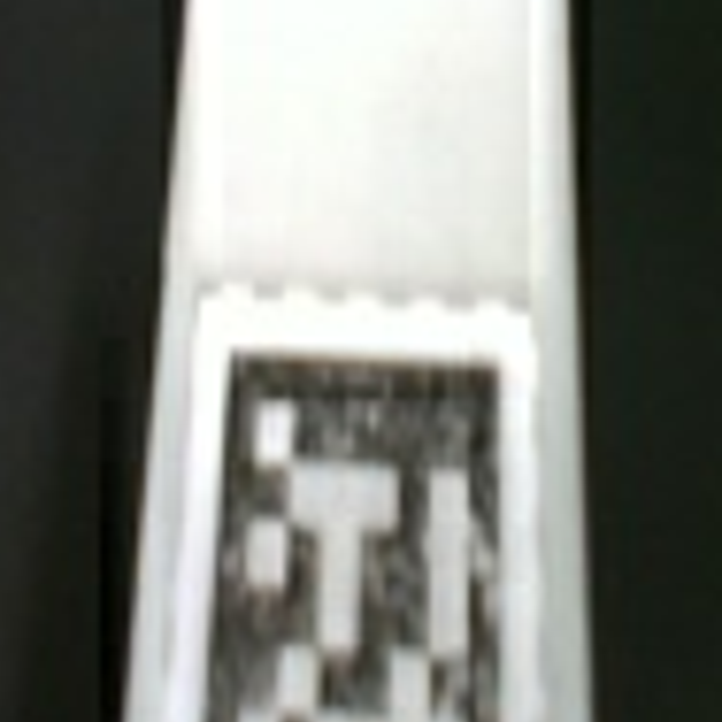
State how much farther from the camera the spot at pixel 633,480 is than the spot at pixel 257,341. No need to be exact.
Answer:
Along the optical axis, the spot at pixel 633,480 lies beyond the spot at pixel 257,341 by 3 cm.
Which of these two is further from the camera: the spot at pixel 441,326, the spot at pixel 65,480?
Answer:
Measured from the camera, the farther of the spot at pixel 441,326 and the spot at pixel 65,480 is the spot at pixel 65,480.
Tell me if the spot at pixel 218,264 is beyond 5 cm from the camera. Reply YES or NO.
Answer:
YES
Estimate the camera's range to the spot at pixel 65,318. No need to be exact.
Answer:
The scene depth at the spot at pixel 65,318 is 12 cm.
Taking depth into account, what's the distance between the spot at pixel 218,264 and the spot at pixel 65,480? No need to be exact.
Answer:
Between the spot at pixel 218,264 and the spot at pixel 65,480, the distance is 3 cm.
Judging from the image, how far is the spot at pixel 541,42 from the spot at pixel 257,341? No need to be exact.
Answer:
A string stretched from the spot at pixel 541,42 to the spot at pixel 257,341 would measure 3 cm.
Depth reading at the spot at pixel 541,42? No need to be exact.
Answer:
The spot at pixel 541,42 appears at a camera distance of 9 cm.
